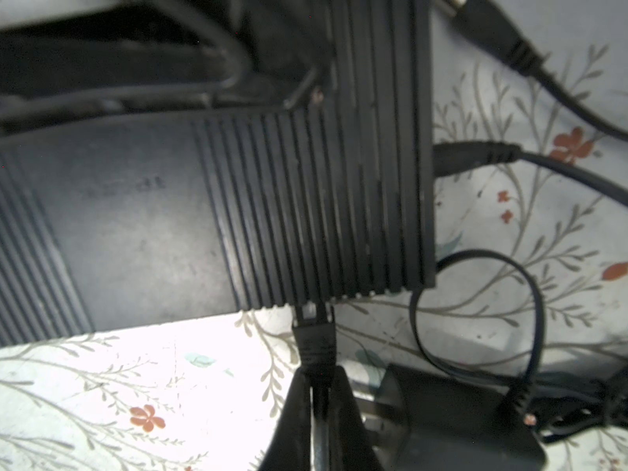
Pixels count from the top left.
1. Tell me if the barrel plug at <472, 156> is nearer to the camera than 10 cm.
Yep.
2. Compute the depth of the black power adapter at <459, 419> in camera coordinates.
8.6 cm.
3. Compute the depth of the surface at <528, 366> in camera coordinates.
9.3 cm.
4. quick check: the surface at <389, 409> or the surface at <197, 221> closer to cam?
The surface at <197, 221>.
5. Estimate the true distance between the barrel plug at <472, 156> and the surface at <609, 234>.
6.5 cm.
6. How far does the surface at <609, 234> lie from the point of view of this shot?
8.8 cm.
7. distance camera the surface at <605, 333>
9.9 cm.
